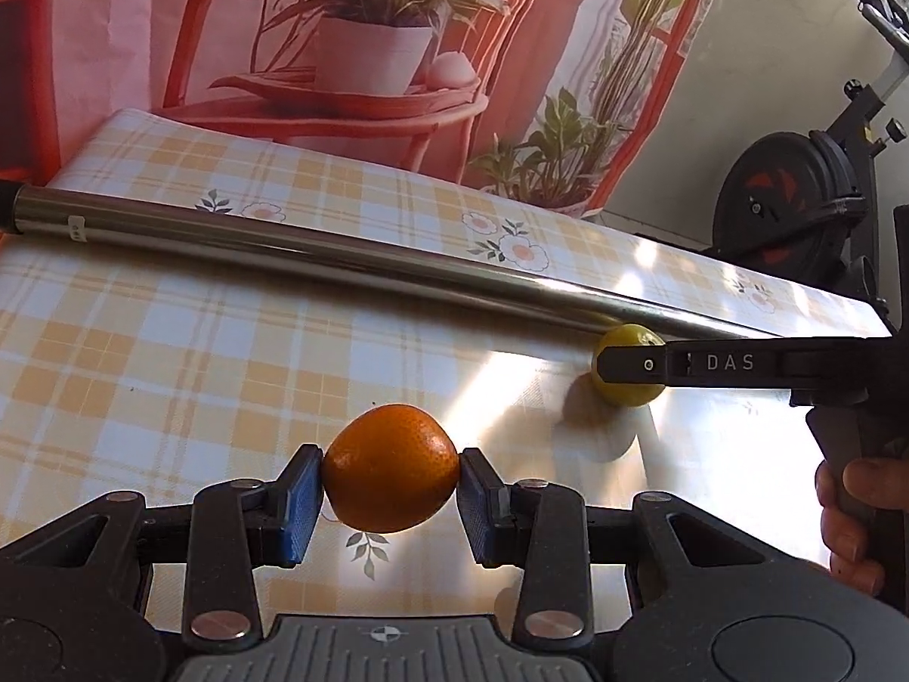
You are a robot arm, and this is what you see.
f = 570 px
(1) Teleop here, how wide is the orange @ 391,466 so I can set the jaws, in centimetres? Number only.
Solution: 3.4
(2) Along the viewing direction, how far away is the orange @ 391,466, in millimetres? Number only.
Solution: 132
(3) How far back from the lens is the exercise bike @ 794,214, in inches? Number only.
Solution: 42.1
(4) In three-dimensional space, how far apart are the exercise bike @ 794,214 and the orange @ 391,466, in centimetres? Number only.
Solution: 138.0
